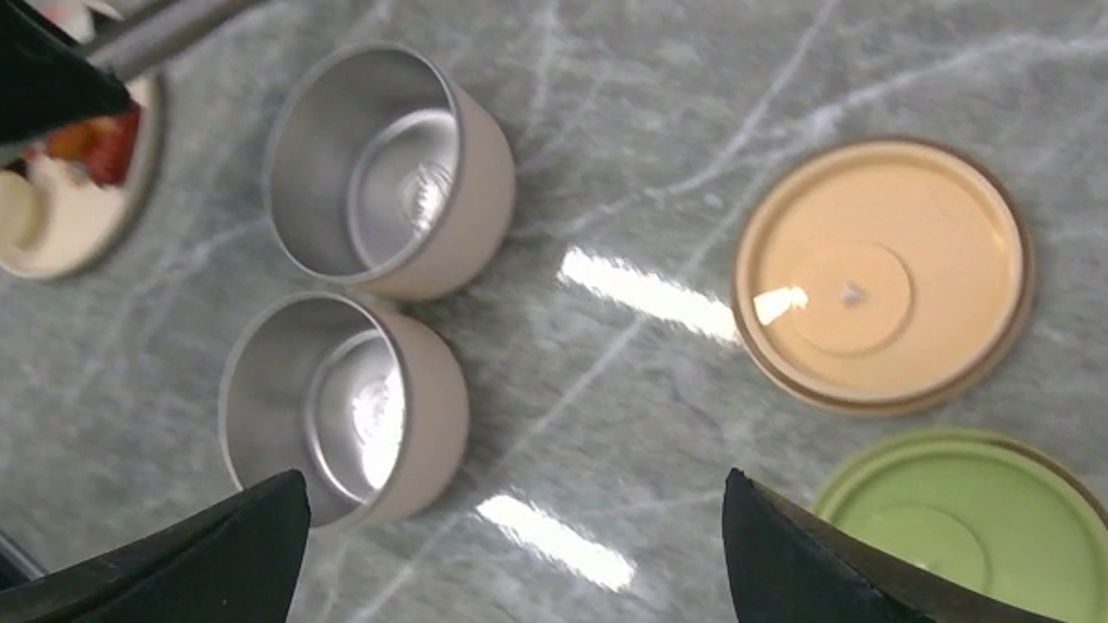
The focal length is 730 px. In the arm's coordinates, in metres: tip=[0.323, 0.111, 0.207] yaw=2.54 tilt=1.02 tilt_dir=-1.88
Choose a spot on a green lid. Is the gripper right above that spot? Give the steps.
Green lid: pixel (968, 505)
Spot straight below the gripper: (716, 474)
Offset right in the image: about 0.098 m
Offset up in the image: about -0.012 m
Image right, in the arm's axes = (cos(yaw), sin(yaw)) = (cos(2.54), sin(2.54)) = (-0.824, 0.566)
Image up, in the arm's axes = (-sin(yaw), cos(yaw)) = (-0.566, -0.824)
Move = offset right * image right + offset up * image up = 0.098 * (-0.824, 0.566) + (-0.012) * (-0.566, -0.824) = (-0.074, 0.065) m
Goal = tip + move = (0.323, 0.111) + (-0.074, 0.065) = (0.249, 0.176) m
Distance to move = sqrt((-0.074)^2 + 0.065^2) = 0.098 m
Lined up (within 0.02 m)? 0.098 >= 0.02, so no
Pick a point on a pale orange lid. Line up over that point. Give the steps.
Pale orange lid: pixel (885, 280)
Spot straight below the gripper: (716, 474)
Offset right in the image: about 0.072 m
Offset up in the image: about 0.079 m
Image right, in the arm's axes = (cos(yaw), sin(yaw)) = (cos(2.54), sin(2.54)) = (-0.824, 0.566)
Image up, in the arm's axes = (-sin(yaw), cos(yaw)) = (-0.566, -0.824)
Move = offset right * image right + offset up * image up = 0.072 * (-0.824, 0.566) + 0.079 * (-0.566, -0.824) = (-0.104, -0.024) m
Goal = tip + move = (0.323, 0.111) + (-0.104, -0.024) = (0.219, 0.087) m
Distance to move = sqrt((-0.104)^2 + (-0.024)^2) = 0.107 m
Lined up already (within 0.02 m)? 0.107 >= 0.02, so no
